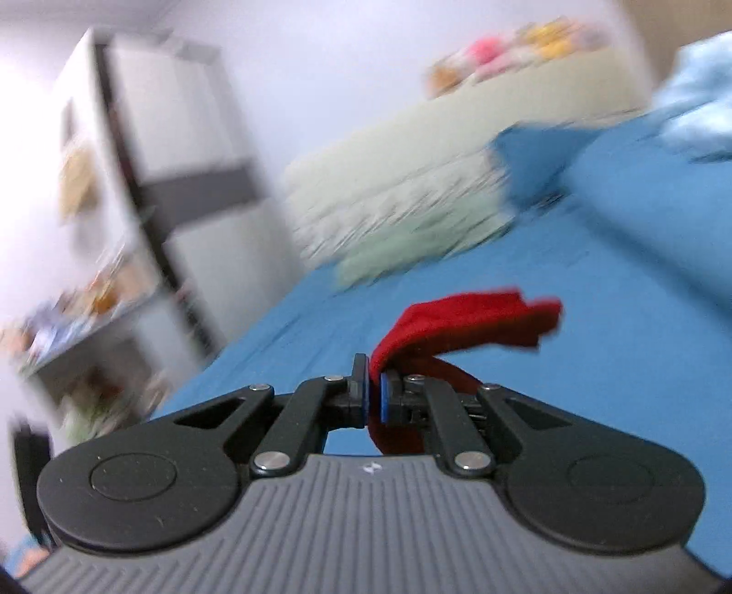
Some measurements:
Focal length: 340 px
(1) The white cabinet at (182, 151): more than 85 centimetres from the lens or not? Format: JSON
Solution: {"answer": true}
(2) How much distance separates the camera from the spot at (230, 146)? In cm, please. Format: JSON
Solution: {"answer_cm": 168}
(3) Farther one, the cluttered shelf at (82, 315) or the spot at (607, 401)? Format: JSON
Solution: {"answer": "cluttered shelf at (82, 315)"}
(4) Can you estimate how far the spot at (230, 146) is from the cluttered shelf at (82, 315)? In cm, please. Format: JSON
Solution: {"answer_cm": 122}
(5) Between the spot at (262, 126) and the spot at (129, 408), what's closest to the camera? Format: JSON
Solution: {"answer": "spot at (129, 408)"}
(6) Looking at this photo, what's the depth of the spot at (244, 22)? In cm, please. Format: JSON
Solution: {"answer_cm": 140}
